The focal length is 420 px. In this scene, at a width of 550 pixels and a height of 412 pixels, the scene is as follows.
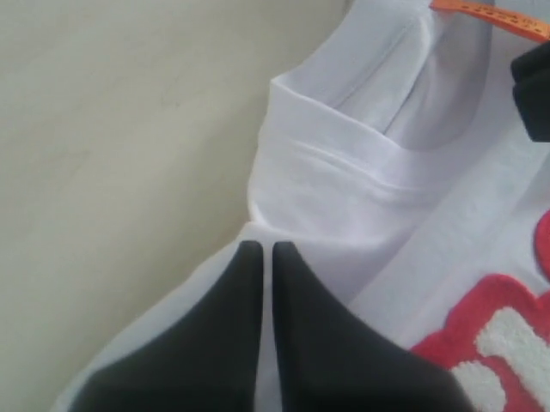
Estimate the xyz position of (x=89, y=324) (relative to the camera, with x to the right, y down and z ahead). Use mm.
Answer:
(-66, 49, 153)

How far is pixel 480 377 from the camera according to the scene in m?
0.157

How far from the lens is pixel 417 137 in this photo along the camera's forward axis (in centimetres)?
18.6

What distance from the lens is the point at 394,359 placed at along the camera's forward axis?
63 mm

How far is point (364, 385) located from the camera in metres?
0.053

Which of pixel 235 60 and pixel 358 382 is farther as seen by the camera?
pixel 235 60

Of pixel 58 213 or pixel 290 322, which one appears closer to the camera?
pixel 290 322

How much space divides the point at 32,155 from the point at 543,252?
0.206 meters

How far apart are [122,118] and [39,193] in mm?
42

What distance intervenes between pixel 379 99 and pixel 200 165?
0.266 ft

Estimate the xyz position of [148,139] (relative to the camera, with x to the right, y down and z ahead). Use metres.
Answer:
(-0.051, -0.019, 0.172)

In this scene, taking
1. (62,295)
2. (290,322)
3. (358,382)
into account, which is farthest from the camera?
(62,295)

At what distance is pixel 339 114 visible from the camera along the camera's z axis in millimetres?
176

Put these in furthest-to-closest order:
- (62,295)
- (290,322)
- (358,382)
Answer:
(62,295)
(290,322)
(358,382)

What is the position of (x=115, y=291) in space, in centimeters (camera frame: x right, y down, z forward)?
(-5.8, 3.8, 15.6)

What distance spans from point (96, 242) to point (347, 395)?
0.436ft

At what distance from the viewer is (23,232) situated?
15.8 centimetres

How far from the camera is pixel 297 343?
68 mm

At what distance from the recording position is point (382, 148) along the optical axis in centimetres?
17.8

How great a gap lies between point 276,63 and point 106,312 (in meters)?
0.122

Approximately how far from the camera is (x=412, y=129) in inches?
7.32

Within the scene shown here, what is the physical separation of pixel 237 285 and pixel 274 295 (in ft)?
0.034
